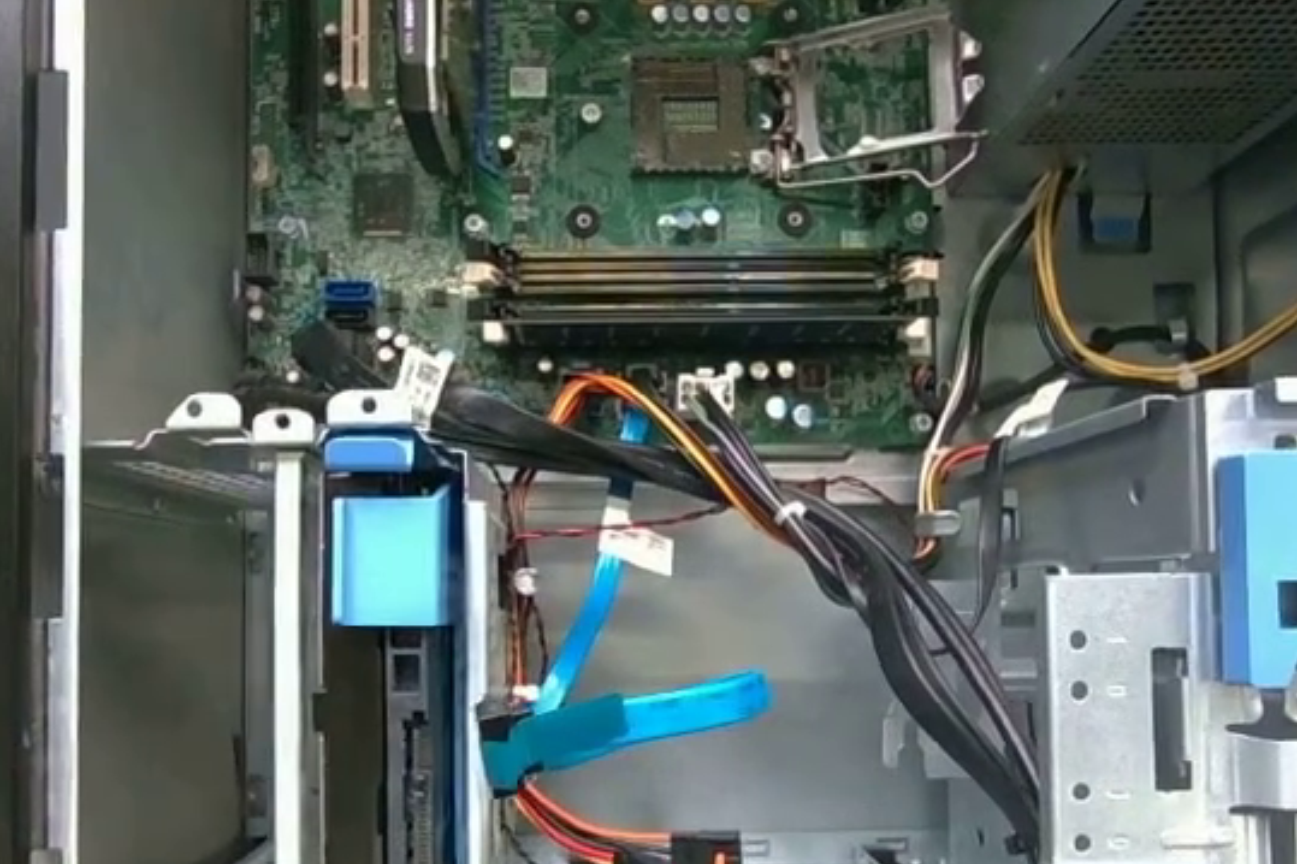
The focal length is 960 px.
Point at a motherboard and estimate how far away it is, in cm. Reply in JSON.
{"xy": [511, 169], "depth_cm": 33.9}
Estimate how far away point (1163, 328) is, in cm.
34.4
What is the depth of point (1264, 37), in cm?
24.9
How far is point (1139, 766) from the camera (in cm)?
18.7
